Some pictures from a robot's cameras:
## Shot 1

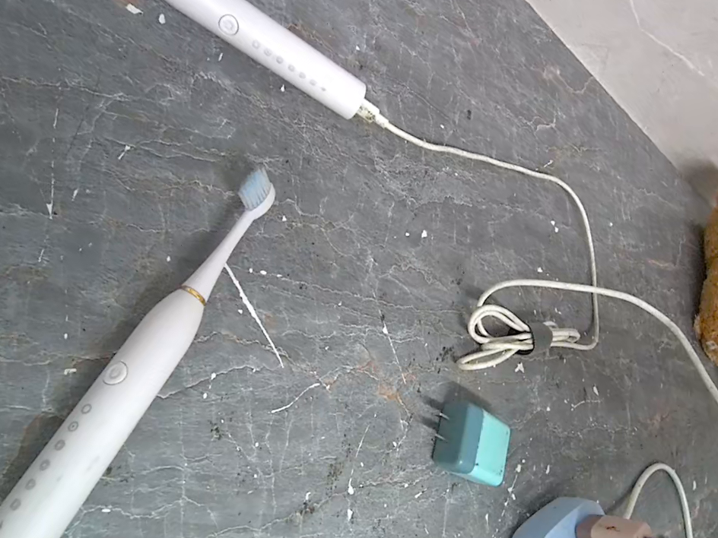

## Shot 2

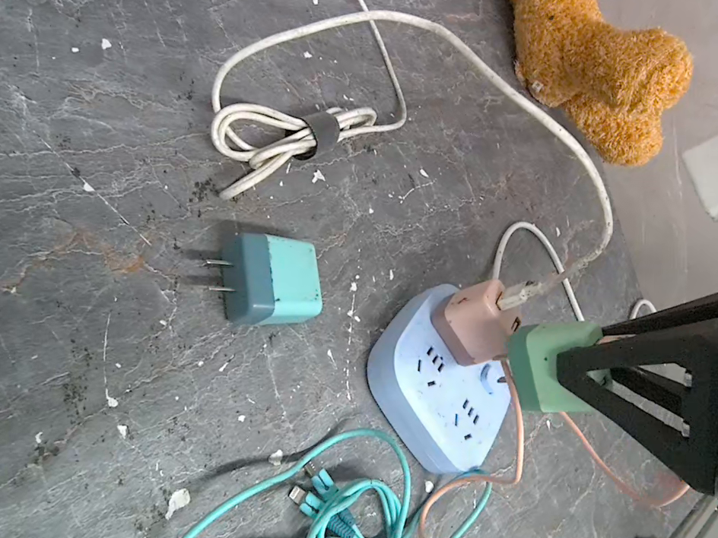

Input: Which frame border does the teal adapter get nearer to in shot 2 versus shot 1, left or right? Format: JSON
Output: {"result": "left"}
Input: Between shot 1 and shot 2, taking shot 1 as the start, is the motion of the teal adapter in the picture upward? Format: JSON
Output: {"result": "yes"}
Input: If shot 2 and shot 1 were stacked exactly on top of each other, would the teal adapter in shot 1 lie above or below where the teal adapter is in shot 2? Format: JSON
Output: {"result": "below"}
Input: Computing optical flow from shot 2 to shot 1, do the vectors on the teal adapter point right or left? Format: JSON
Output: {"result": "right"}
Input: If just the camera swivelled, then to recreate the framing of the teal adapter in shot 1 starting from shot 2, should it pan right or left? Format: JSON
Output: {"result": "left"}
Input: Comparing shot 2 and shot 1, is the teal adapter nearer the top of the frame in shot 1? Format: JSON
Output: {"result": "no"}
